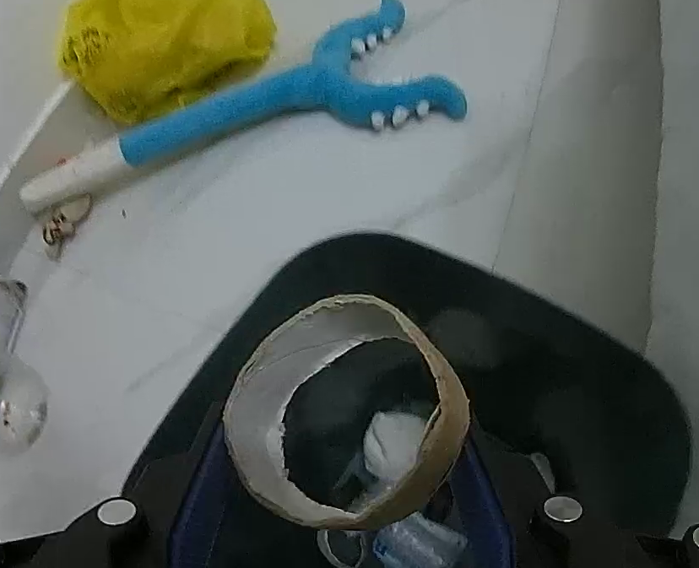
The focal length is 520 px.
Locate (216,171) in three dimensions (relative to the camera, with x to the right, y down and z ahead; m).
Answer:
(-0.182, -0.154, 0.687)

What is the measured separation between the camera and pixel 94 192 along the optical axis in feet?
2.383

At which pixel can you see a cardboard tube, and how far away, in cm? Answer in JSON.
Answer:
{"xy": [349, 413], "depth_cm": 45.6}

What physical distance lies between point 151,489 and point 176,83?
74.6cm

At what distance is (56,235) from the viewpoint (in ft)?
2.238

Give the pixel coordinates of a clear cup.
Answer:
(20,404)

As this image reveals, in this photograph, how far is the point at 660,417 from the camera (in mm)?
193

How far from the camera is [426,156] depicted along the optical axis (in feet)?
2.033

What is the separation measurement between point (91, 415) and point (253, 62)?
57.6 cm

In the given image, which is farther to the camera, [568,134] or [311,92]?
[311,92]

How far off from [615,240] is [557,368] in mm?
336

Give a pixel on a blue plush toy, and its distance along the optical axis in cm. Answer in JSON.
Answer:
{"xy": [282, 96], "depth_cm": 67.0}

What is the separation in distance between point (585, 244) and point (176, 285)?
0.483 m

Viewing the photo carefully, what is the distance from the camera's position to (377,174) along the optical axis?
62.4 cm

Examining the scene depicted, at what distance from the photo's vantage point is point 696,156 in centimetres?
25.1

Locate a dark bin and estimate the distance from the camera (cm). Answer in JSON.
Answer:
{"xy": [620, 383], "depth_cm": 21.6}

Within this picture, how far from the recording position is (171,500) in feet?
0.265

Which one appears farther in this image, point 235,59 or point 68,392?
point 235,59

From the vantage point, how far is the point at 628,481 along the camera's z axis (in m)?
0.221

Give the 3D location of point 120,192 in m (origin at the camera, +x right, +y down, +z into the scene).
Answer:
(-0.344, -0.137, 0.719)

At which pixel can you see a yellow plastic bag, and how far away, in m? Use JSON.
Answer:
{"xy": [164, 45], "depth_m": 0.657}

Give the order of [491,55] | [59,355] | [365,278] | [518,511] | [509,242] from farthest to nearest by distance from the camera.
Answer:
[491,55], [59,355], [509,242], [365,278], [518,511]
